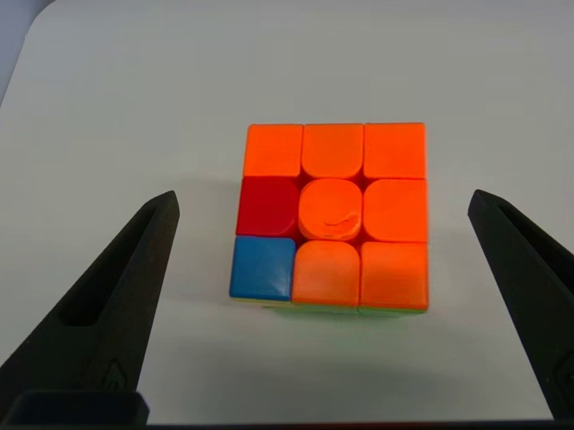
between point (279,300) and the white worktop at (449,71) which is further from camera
white worktop at (449,71)
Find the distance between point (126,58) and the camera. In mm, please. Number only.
225
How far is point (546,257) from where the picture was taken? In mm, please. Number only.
89
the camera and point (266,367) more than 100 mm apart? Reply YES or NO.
YES
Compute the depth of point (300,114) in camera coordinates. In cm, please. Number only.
19.4
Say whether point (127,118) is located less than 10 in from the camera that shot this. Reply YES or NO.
YES
